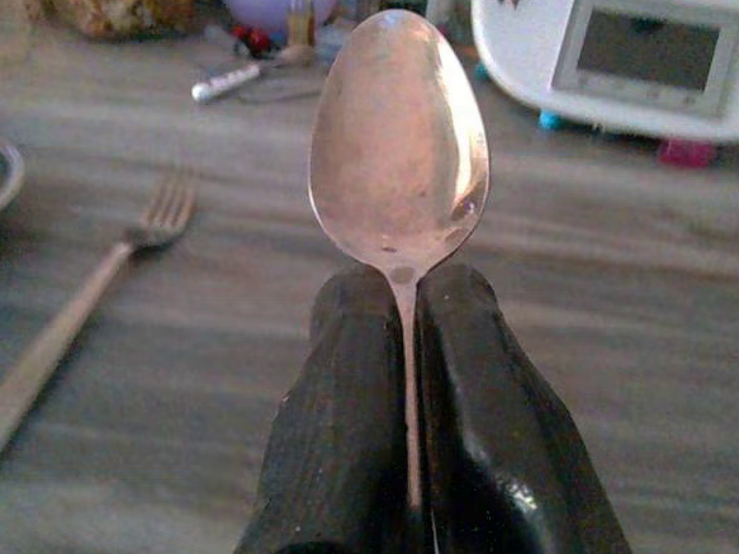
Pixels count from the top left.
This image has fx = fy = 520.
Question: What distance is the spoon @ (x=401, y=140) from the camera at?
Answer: 4.9in.

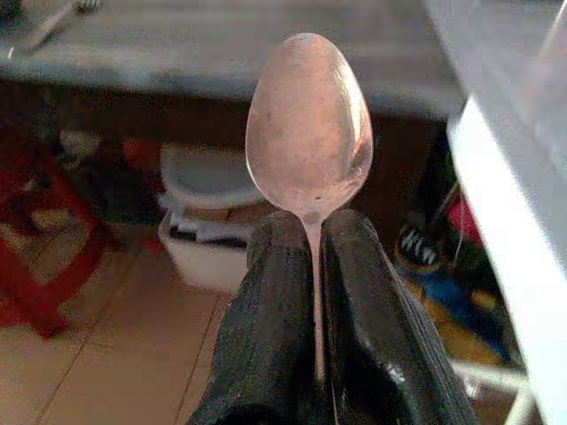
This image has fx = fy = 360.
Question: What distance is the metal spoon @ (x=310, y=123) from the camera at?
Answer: 4.9in.

